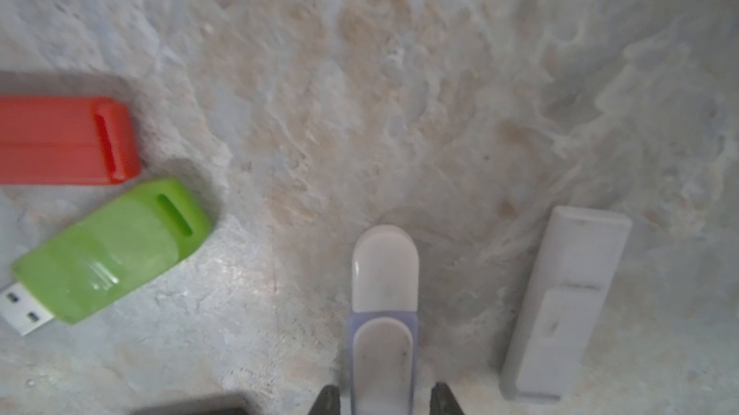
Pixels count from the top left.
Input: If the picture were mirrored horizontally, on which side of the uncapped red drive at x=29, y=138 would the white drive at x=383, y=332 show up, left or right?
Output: Left.
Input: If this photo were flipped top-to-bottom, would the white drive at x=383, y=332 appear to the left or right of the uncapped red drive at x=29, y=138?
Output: Right.
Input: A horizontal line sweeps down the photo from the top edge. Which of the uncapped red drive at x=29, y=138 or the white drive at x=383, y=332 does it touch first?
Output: The uncapped red drive.
